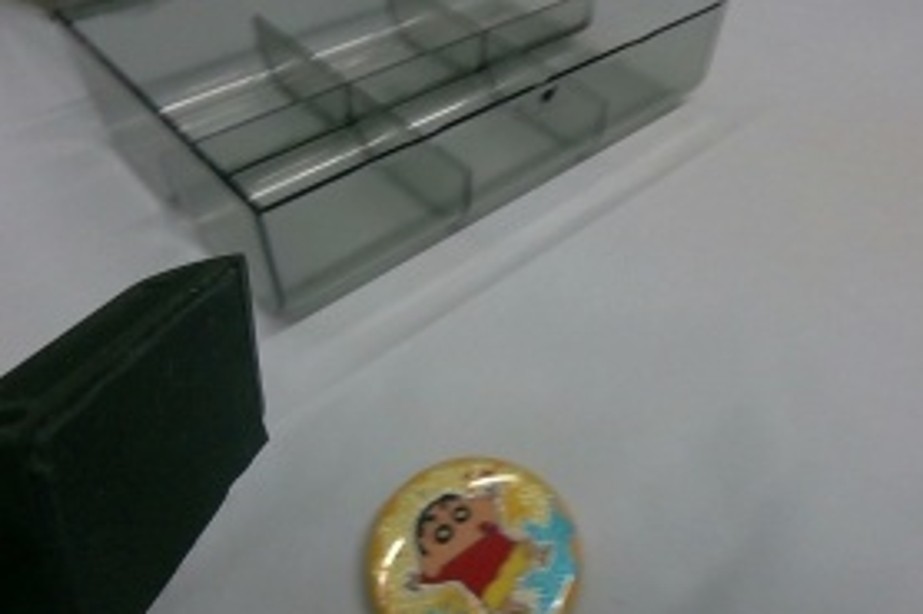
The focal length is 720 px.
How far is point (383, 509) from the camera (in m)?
0.160
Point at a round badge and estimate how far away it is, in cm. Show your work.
Pixel: (473, 545)
Endpoints: (370, 555), (576, 555)
Apparent size = 576 - 370 = 206 px
Real size ≈ 4.4 cm
Depth = focal length · real size / apparent size = 720 · 4.4 / 206 = 15.4 cm
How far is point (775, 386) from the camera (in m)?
0.197
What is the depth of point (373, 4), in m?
0.297
